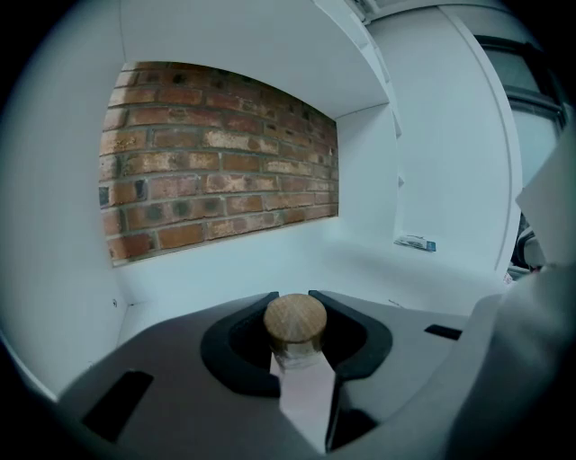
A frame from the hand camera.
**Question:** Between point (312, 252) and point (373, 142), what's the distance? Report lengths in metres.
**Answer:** ~0.437 metres

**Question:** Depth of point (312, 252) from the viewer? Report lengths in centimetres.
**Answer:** ~41.2 centimetres

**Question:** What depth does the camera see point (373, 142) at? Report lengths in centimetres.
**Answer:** ~38.1 centimetres

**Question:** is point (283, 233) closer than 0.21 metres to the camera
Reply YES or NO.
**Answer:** NO

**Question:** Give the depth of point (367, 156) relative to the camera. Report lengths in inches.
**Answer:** ~16.2 inches

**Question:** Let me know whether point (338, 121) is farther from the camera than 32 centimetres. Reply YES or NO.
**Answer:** YES

